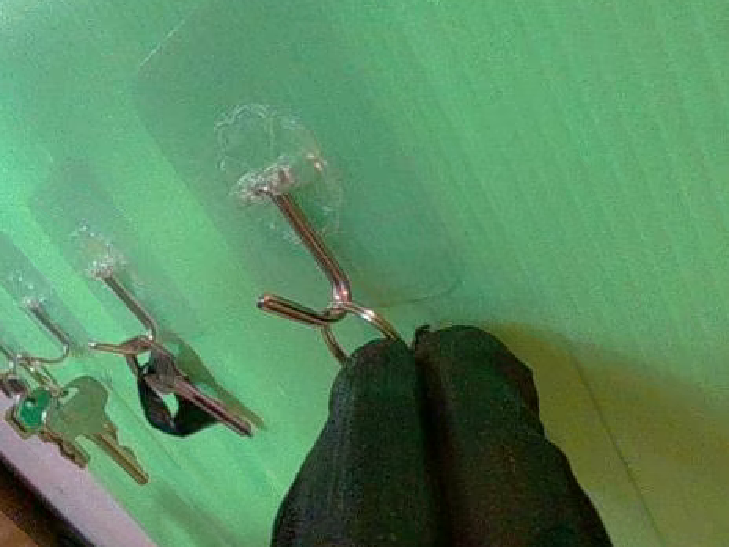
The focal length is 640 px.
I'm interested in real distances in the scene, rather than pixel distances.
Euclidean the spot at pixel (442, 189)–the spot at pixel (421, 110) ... 0.011 metres.
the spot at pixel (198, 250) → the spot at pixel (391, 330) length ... 0.052 metres.
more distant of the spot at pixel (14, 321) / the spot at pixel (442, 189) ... The spot at pixel (14, 321).
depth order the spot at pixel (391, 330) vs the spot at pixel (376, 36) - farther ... The spot at pixel (391, 330).
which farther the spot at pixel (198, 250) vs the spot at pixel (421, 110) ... The spot at pixel (198, 250).
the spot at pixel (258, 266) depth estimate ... 0.126 metres.
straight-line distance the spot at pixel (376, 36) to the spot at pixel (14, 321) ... 0.262 metres.
